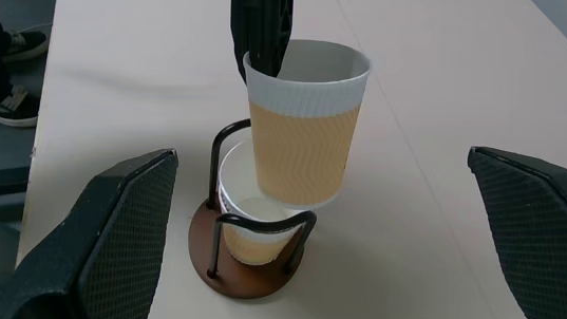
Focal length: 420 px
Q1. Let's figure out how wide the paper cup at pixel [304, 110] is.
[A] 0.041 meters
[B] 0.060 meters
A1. B

